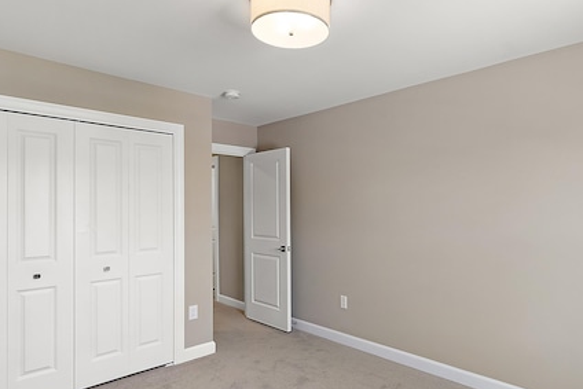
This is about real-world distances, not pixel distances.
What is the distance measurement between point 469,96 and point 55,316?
3412mm

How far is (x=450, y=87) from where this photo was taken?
10.0 feet

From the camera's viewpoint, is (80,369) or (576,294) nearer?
(576,294)

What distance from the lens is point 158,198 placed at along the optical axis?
344 centimetres

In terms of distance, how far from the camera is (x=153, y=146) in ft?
11.3

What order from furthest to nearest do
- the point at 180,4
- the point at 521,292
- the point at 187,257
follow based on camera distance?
the point at 187,257
the point at 521,292
the point at 180,4

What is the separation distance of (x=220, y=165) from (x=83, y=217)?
2832 millimetres

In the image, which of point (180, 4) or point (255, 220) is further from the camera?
point (255, 220)

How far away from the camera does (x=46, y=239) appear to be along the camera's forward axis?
2.93 meters

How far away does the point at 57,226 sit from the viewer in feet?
9.75

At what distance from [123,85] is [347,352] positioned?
2.99m

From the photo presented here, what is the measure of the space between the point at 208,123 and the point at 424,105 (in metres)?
1.95

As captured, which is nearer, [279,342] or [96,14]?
[96,14]

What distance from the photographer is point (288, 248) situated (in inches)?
166

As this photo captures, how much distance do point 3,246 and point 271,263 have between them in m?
2.38

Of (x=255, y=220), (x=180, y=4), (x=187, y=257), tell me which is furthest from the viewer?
(x=255, y=220)

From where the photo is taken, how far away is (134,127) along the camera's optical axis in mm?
3342

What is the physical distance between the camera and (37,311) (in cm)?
286

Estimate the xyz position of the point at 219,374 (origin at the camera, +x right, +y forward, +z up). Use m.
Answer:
(-0.57, 3.20, -1.45)

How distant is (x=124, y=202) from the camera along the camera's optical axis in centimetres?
326

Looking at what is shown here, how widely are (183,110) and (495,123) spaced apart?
2.58 m

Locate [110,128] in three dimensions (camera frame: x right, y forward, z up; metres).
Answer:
(-1.37, 3.23, 0.50)

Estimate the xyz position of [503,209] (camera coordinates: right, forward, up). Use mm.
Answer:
(1528, 2693, -108)
